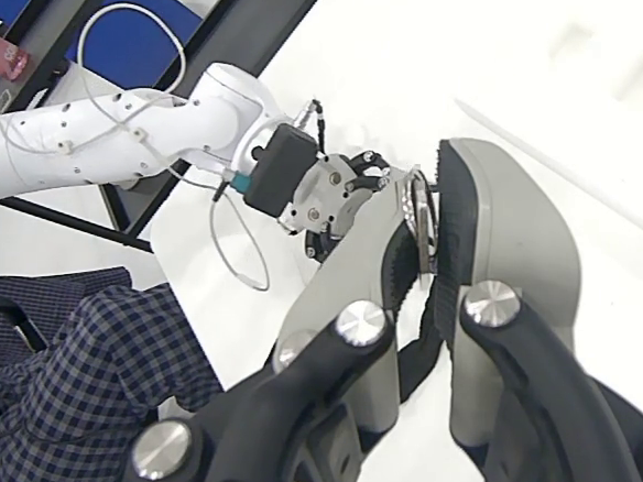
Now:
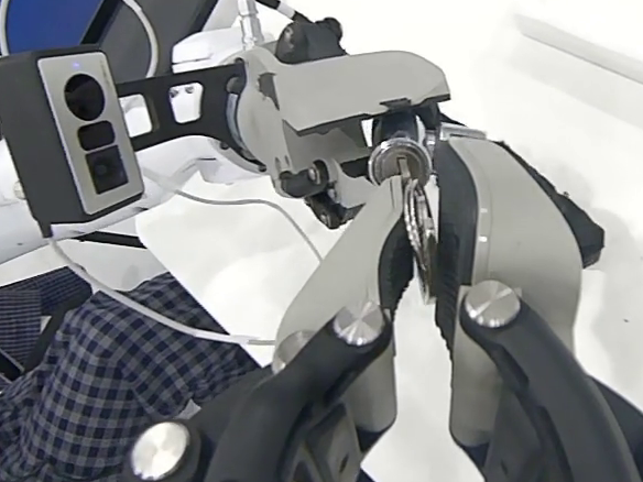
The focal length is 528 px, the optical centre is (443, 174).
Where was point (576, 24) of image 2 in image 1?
[497, 111]
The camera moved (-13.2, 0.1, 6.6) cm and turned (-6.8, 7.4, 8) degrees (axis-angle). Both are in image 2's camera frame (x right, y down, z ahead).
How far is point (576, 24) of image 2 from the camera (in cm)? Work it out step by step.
In image 1: (497, 111)
Lens distortion: small
Without the rotation = (497, 111) rotated by (6.8, -7.4, -8) degrees = (415, 44)
Parallax in x = 415 − 576 = -161 px
Pixels from centre = 415 − 443 = -28 px
Depth = (focal length × move right − pixels from centre × move ahead) ÷ parallax = (528 × (-13.2) − (-28) × 6.6) ÷ (-161) = (-6969.6 − (-184.8)) ÷ (-161) = -6784.8 ÷ (-161) = 42.1 cm
